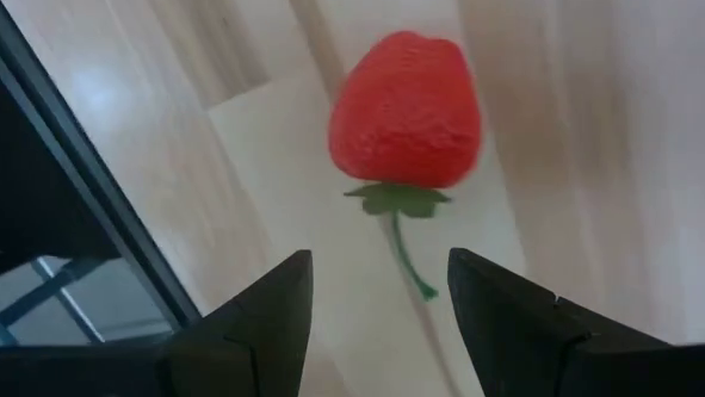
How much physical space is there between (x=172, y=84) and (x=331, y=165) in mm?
61

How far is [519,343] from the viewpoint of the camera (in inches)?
2.82

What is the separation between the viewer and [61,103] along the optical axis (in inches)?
5.60

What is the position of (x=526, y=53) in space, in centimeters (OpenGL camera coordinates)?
(4.7, 4.0, -10.6)

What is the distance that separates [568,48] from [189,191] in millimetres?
134

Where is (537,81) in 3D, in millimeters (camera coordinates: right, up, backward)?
(51, 33, -108)

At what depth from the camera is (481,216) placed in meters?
0.13

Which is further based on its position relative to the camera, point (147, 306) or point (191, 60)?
point (147, 306)

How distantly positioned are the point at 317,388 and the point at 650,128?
0.17 meters

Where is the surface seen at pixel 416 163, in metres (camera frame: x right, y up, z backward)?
(0.015, 0.008, -0.091)

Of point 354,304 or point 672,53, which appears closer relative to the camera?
point 672,53

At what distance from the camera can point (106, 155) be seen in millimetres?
149

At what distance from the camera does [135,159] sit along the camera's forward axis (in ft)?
0.48

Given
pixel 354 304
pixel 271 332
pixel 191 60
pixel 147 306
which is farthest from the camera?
pixel 147 306

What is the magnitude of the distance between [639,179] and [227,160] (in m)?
0.13

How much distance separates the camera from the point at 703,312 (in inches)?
5.04

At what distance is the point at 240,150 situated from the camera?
0.14 m

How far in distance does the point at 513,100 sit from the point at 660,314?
0.09 m

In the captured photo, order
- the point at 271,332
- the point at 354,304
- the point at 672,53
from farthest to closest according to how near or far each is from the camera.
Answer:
1. the point at 354,304
2. the point at 672,53
3. the point at 271,332

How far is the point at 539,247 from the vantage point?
13.0 cm

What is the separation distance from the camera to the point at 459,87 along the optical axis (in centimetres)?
9.2

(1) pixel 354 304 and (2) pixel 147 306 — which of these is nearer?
(1) pixel 354 304

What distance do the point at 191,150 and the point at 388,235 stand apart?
0.256 ft
